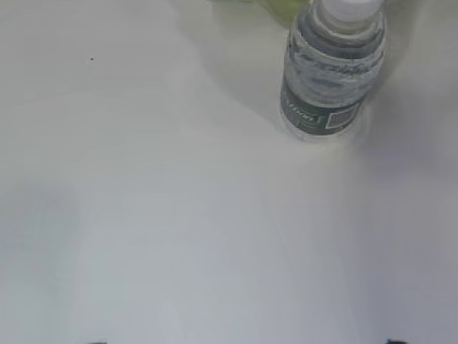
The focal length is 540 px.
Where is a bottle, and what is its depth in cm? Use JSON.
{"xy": [334, 55], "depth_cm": 29.4}
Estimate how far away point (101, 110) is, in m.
0.440
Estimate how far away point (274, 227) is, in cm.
41.9
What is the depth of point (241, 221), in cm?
42.1
